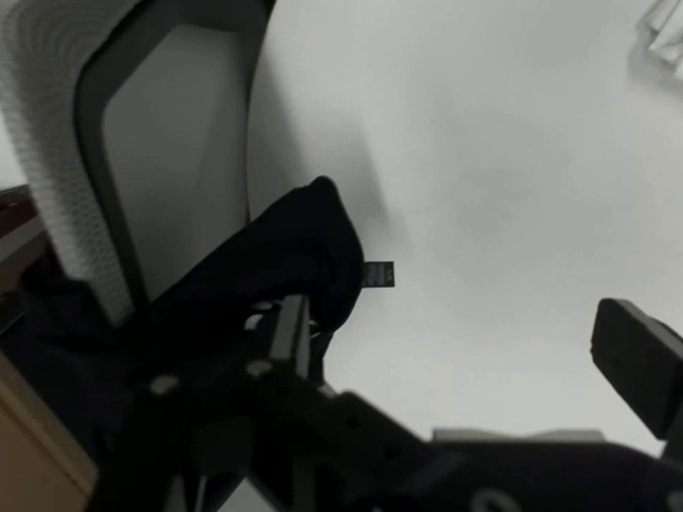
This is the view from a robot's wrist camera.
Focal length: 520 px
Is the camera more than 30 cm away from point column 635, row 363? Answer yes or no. No.
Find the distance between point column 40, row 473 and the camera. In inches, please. Around 41.3 in.
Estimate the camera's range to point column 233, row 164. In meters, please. Around 0.501 m.
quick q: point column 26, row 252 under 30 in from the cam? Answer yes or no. No.
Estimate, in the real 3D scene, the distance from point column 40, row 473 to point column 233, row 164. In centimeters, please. Around 90.3 cm.
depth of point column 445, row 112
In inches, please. Around 18.2 in.
